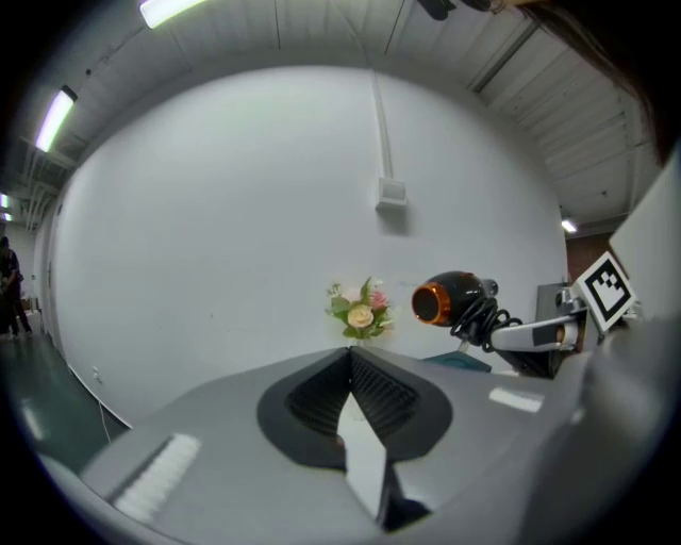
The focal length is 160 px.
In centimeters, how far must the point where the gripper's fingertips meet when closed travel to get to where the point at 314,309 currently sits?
31.6

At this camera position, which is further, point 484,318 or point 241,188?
point 241,188

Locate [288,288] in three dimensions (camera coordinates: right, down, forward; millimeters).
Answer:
(-138, 47, 407)

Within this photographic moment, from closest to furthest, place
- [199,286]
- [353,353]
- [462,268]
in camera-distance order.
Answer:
[353,353] → [199,286] → [462,268]

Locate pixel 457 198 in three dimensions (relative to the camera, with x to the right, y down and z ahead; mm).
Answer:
(422, -266, 485)

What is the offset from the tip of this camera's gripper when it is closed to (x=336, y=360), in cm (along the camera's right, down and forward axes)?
(-1.1, -0.3, -2.7)

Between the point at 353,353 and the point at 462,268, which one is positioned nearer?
the point at 353,353

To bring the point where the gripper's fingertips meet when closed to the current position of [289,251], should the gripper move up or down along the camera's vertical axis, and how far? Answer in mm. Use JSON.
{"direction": "up", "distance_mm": 105}

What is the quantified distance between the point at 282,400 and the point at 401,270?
1.473 feet

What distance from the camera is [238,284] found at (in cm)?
39.2

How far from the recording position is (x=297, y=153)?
16.82 inches

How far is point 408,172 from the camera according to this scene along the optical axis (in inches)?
18.30

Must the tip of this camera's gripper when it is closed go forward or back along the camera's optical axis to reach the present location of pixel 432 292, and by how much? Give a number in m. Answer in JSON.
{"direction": "forward", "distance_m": 0.087}

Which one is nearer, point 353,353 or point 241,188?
point 353,353

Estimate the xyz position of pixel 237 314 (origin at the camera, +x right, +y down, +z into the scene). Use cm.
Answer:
(-28.5, 12.0, 38.7)

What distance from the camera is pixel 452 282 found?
19.8 cm

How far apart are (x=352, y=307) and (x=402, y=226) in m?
0.323

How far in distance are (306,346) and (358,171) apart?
531 mm

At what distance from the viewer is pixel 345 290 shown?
0.425 m

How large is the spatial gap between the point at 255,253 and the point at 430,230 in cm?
52.4

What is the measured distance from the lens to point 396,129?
0.471 m

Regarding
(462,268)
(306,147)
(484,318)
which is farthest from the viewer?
(462,268)

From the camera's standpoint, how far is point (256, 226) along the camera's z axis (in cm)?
40.5

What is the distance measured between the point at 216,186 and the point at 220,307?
1.214 ft

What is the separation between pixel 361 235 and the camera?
17.22 inches

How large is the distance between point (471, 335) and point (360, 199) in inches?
16.48

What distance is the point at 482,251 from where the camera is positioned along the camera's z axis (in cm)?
49.0
